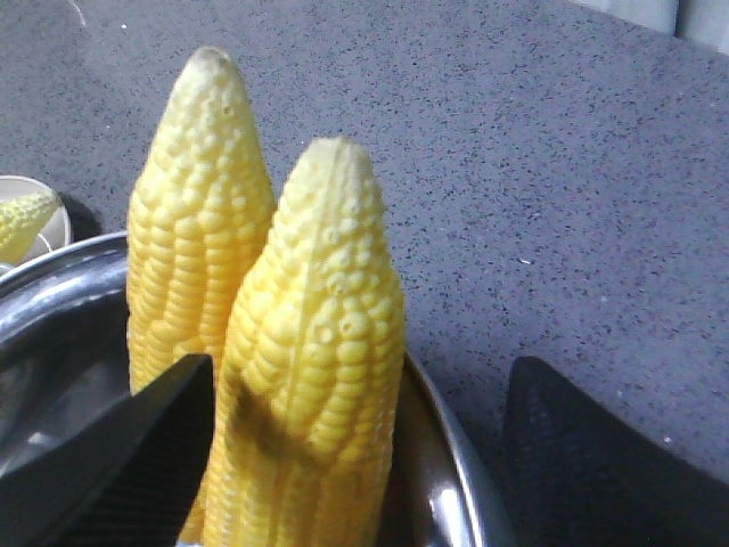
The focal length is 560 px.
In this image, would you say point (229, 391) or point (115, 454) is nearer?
point (115, 454)

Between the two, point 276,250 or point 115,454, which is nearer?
point 115,454

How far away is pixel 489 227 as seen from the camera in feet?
1.157

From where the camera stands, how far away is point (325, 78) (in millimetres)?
471

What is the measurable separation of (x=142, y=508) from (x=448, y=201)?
12.14 inches

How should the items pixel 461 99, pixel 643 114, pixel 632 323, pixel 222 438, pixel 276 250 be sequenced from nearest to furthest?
pixel 276 250 → pixel 222 438 → pixel 632 323 → pixel 643 114 → pixel 461 99

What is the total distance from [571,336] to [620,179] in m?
0.114

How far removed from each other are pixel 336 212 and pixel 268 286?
22mm

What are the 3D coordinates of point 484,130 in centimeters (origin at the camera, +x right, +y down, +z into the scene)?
(8.5, -8.9, 40.0)

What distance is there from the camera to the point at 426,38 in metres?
0.472

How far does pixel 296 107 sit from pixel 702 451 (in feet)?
1.168

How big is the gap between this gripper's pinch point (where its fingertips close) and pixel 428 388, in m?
0.040

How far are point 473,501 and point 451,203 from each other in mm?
248

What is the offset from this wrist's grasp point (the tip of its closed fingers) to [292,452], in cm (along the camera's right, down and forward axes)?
(-1.6, 1.3, 0.4)

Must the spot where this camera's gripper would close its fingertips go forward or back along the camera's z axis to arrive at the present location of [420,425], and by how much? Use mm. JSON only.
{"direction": "forward", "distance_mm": 36}

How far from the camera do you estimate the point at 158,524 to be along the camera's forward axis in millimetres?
93

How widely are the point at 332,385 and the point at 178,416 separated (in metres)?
0.031

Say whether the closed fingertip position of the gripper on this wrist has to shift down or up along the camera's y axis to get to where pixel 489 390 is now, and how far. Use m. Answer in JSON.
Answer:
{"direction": "down", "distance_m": 0.040}

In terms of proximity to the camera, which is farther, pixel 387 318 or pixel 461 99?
pixel 461 99

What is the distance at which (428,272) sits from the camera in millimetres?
344

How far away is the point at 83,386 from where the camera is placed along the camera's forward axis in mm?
228

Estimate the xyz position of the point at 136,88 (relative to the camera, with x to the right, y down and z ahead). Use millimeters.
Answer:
(-209, -155, 523)

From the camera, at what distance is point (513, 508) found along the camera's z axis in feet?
0.702

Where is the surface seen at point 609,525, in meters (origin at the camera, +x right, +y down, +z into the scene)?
(0.034, 0.037, 0.078)

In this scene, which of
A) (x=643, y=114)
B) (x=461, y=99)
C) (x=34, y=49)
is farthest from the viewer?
(x=34, y=49)

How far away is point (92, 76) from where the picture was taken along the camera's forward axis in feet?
1.805

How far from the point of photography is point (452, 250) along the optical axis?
0.349 m
